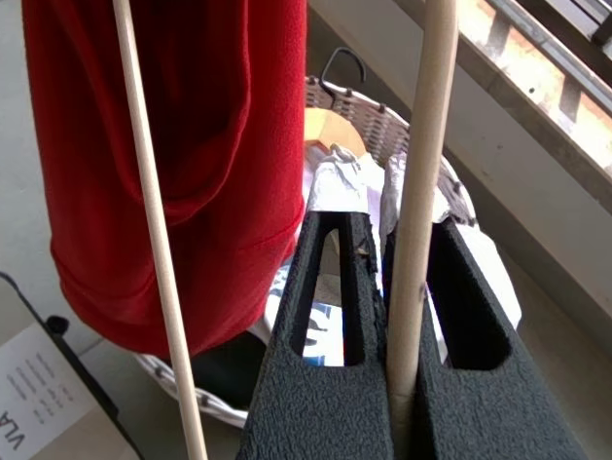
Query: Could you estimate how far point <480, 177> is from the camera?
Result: 98.6 cm
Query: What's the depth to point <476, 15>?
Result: 84.9 cm
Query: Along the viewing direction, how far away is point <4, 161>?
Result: 97.5 cm
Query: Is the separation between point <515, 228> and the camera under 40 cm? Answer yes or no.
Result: No
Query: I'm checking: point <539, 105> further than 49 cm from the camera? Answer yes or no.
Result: Yes
